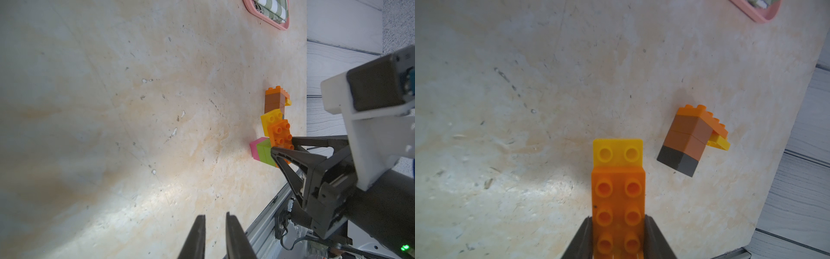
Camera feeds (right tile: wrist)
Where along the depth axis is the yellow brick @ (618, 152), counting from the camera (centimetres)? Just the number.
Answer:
8.2
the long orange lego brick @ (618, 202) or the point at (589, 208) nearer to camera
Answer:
long orange lego brick @ (618, 202)
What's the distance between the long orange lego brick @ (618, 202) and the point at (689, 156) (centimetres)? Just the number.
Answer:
11.1
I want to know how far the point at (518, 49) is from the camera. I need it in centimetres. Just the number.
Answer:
10.2
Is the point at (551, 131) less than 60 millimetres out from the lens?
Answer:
no
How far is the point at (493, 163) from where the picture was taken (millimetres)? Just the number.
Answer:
108
